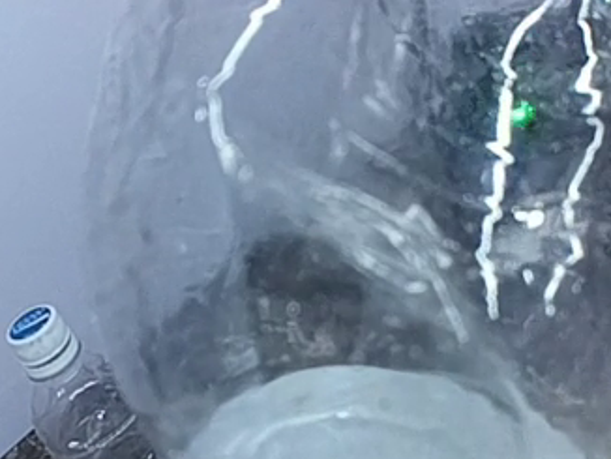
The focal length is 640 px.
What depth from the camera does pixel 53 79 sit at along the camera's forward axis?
1.989 feet

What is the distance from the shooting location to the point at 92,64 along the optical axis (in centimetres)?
63.7

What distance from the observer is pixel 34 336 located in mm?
286

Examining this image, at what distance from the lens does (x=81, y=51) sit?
0.625m

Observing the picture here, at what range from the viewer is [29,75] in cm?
58.7

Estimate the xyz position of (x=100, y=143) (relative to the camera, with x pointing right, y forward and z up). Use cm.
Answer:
(-21.5, 65.1, 9.3)

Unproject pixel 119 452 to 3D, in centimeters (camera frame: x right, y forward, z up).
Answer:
(-9.9, 31.3, -11.4)

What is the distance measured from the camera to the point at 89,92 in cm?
63.9

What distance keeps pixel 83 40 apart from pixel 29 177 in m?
0.151

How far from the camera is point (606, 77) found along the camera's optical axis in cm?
27.8

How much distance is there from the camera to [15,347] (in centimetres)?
28.7

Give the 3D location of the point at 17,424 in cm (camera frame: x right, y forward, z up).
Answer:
(-30.2, 60.2, -19.4)

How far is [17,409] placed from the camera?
602 millimetres
